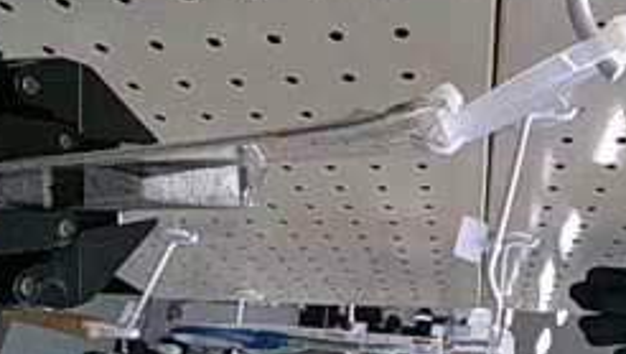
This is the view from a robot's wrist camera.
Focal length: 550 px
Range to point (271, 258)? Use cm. About 51.8 cm
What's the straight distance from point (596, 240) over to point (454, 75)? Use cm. About 22.0 cm
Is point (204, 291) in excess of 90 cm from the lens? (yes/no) No
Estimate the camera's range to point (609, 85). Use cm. About 24.1 cm
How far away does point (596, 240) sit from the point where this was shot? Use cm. About 38.8 cm
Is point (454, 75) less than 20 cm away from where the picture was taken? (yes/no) No
